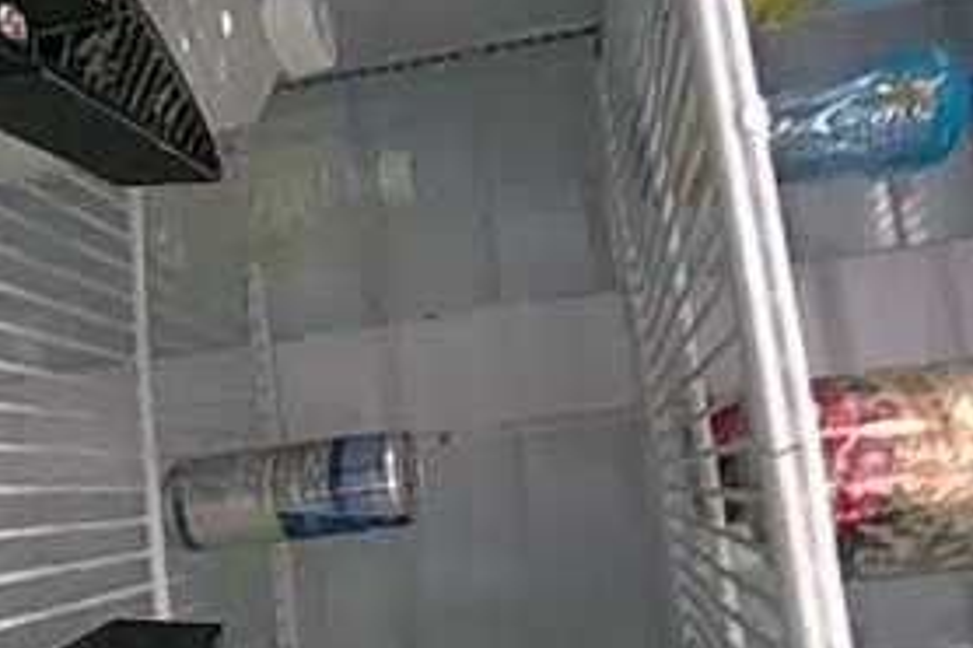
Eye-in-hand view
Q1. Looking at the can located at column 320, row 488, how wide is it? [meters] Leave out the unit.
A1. 0.049

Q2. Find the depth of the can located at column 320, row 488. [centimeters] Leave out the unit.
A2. 38.6

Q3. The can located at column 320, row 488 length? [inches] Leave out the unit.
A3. 5.4

